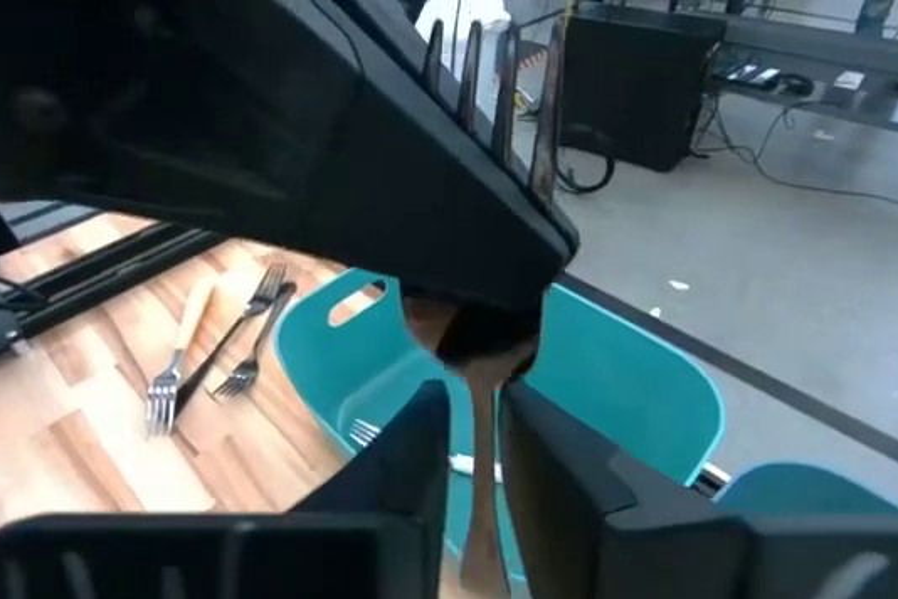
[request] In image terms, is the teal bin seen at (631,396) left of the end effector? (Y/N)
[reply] N.
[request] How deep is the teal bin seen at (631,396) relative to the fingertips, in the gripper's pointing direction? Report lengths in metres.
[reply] Around 0.251 metres.
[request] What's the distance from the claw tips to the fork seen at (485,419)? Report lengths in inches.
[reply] Around 0.3 inches.
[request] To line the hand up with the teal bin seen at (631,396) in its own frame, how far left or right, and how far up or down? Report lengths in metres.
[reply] Right: 0.138 metres and down: 0.143 metres.
